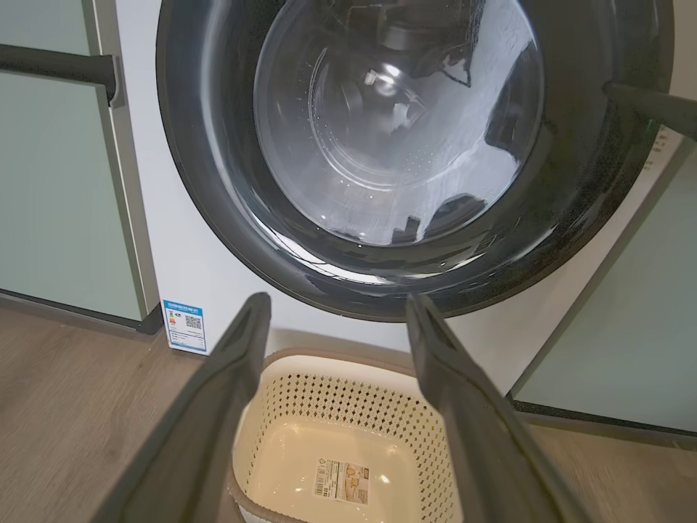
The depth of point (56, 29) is 36.0 cm.
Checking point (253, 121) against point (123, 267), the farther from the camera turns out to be point (123, 267).
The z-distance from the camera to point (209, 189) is 42.1 cm.
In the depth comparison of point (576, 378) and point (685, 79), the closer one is point (685, 79).
